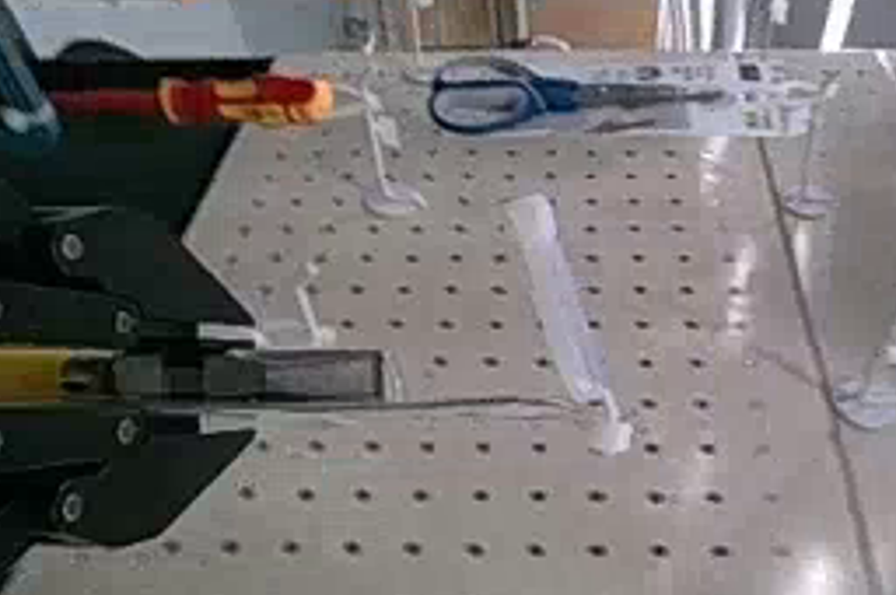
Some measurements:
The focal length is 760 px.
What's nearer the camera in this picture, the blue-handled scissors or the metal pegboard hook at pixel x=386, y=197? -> The blue-handled scissors
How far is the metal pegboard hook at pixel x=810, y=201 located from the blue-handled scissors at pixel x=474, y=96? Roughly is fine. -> ~0.24 metres
